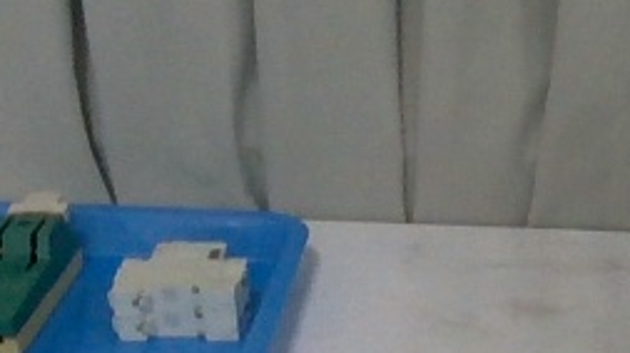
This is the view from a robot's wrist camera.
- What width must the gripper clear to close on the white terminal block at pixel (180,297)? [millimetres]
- ~81 mm
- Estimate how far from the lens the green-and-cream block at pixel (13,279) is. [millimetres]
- ~604 mm
